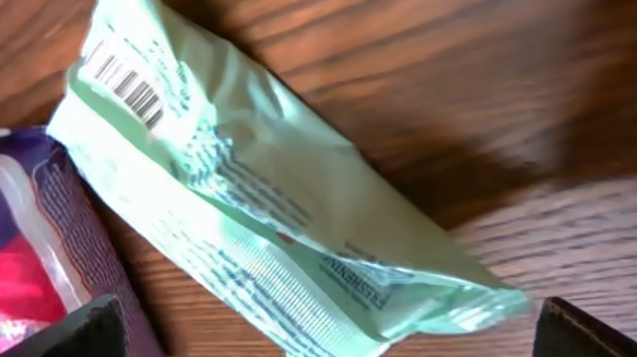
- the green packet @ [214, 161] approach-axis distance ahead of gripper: 2.8 cm.
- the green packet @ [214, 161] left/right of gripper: Left.
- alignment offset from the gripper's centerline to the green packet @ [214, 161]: Left 2.6 cm, up 2.2 cm.
